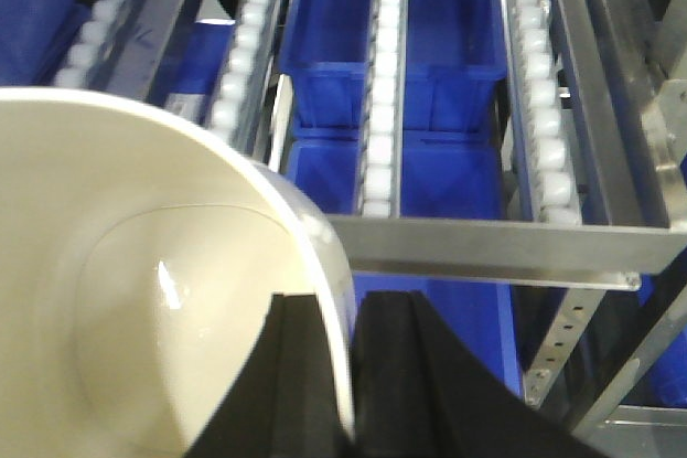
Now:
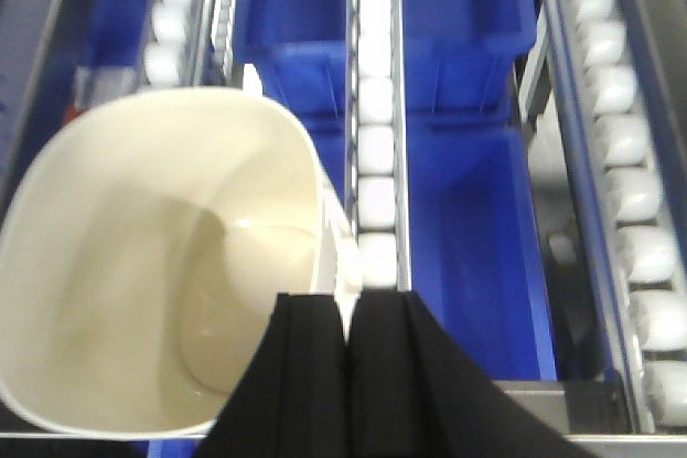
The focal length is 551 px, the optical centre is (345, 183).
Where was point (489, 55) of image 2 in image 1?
[472, 82]
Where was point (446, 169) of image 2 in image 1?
[435, 180]
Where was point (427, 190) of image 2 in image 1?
[419, 199]
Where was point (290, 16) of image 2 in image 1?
[319, 50]
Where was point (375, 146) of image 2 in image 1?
[383, 97]
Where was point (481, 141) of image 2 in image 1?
[464, 155]
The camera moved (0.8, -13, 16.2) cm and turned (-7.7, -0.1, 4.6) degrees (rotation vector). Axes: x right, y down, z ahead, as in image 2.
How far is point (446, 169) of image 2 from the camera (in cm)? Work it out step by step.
Match in image 1: (435, 180)
Lens distortion: small
With the camera's turn undone = (435, 180) rotated by (7.7, 0.1, -4.6) degrees = (433, 98)
Disparity in y = 98 - 169 = -71 px
Pixels from centre = 98 - 183 = -85 px
Depth = (focal length × move down - pixels from centre × move ahead) / disparity = (551 × (-13) - (-85) × 16.2) / (-71) = (-7163 - (-1377)) / (-71) = -5786 / (-71) = 81.5 cm
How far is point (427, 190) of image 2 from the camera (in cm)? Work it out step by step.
Match in image 1: (419, 199)
Lens distortion: small
With the camera's turn undone = (419, 199) rotated by (7.7, 0.1, -4.6) degrees = (418, 119)
Disparity in y = 119 - 190 = -71 px
Pixels from centre = 119 - 183 = -64 px
Depth = (focal length × move down - pixels from centre × move ahead) / disparity = (551 × (-13) - (-64) × 16.2) / (-71) = (-7163 - (-1036.8)) / (-71) = -6126.2 / (-71) = 86.3 cm
